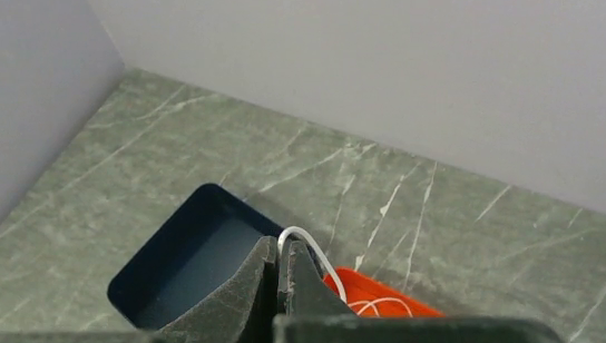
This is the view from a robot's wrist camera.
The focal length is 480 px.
> Distance from camera: which is greater, pixel (507, 250) or pixel (213, 300)?
pixel (507, 250)
> Depth reading at pixel (256, 154) (m)?
0.682
> Estimate the distance from the camera to pixel (533, 196). (in m)
0.571
> Estimate the true distance between pixel (385, 242) and pixel (533, 196). (in m)
0.183
